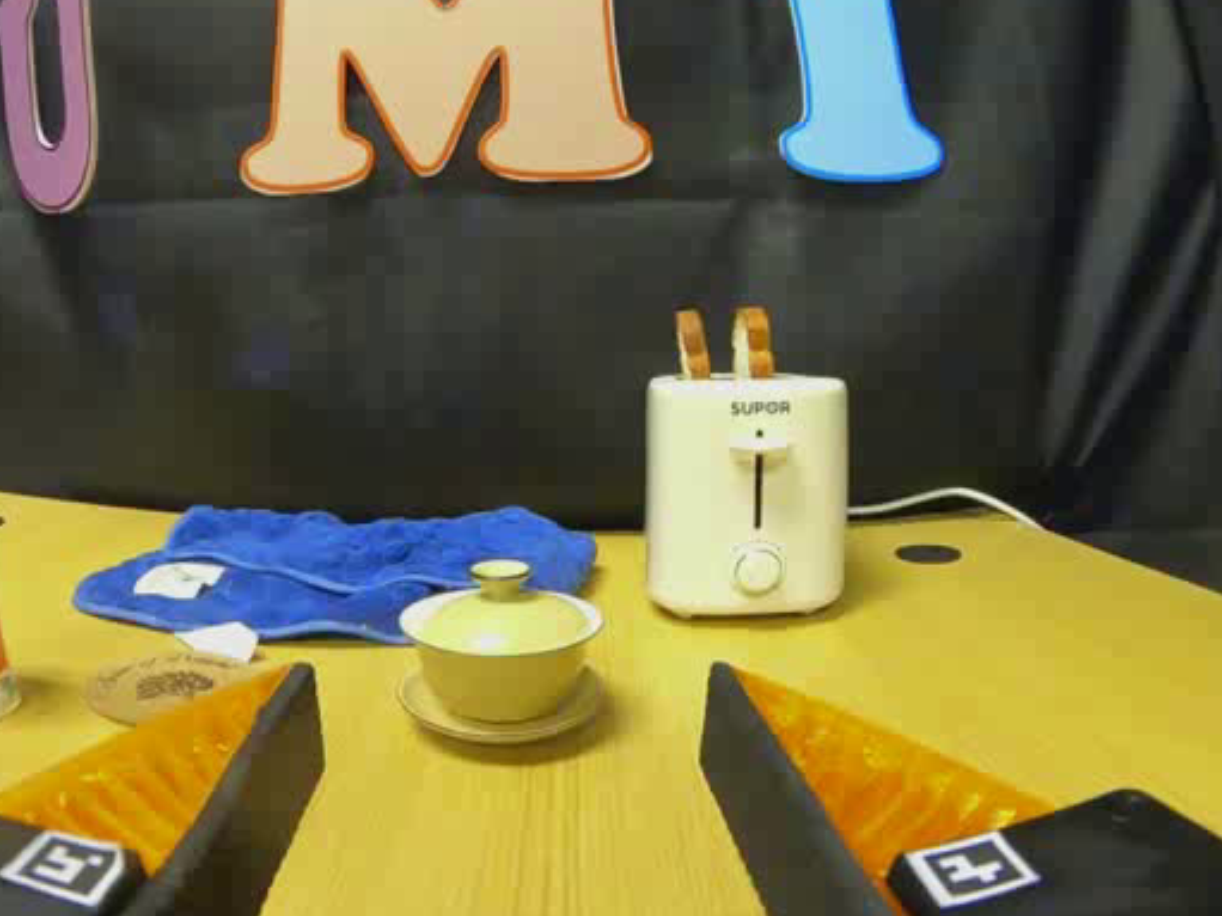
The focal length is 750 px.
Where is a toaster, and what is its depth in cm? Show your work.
Position in the image: (747, 431)
Edge pixels: (646, 462), (845, 462)
Span in pixels = 845 - 646 = 199 px
Physical span ≈ 12.6 cm
Depth = focal length · physical span / span in pixels = 750 · 12.6 / 199 = 47.5 cm
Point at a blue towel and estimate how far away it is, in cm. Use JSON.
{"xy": [321, 579], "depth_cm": 47.8}
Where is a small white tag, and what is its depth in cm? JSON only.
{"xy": [173, 579], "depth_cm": 48.4}
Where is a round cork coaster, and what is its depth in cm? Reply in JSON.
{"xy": [142, 687], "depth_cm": 32.1}
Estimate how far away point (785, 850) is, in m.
0.087
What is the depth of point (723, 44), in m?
0.644
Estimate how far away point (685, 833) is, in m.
0.220
